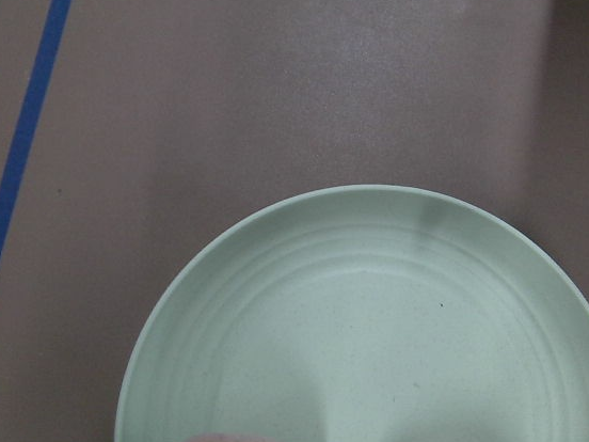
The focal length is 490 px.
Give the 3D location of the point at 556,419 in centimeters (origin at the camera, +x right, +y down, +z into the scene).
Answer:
(12.5, 9.5, 23.4)

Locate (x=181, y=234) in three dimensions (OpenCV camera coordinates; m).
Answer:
(-0.057, 0.007, 0.250)

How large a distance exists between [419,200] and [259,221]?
7.6 centimetres

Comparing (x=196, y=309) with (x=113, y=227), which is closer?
(x=196, y=309)

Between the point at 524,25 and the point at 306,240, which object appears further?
the point at 524,25

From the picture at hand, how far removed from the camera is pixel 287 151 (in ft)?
0.836

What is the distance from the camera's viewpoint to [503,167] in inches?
10.11

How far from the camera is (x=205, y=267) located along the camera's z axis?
223mm

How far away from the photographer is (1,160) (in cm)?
25.1

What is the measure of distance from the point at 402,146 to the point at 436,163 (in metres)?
0.020

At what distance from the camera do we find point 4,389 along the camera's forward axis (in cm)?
24.0

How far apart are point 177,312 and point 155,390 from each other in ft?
0.120

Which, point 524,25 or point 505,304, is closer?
point 505,304

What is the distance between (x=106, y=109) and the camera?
0.255m

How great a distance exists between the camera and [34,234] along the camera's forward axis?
0.248m

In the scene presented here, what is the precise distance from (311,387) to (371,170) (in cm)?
11.3

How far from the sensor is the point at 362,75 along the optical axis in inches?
10.22

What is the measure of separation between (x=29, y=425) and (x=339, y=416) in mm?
152

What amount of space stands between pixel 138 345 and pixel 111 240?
6.0 centimetres

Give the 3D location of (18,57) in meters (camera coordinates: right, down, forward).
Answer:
(-0.143, -0.085, 0.256)

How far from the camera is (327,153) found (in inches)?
10.04
